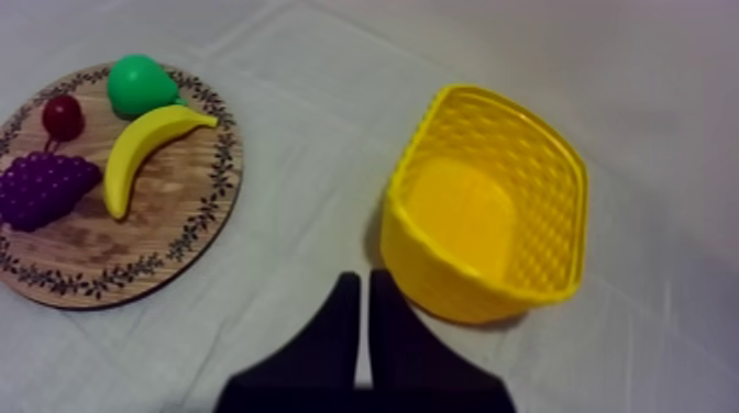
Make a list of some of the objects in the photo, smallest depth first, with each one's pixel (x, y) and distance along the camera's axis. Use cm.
1. purple toy grapes: [40, 188]; 29.0 cm
2. red toy cherry: [64, 121]; 34.3 cm
3. yellow toy banana: [158, 126]; 36.9 cm
4. green toy pear: [138, 85]; 36.9 cm
5. round wooden board: [184, 193]; 37.1 cm
6. yellow plastic basket: [484, 213]; 47.0 cm

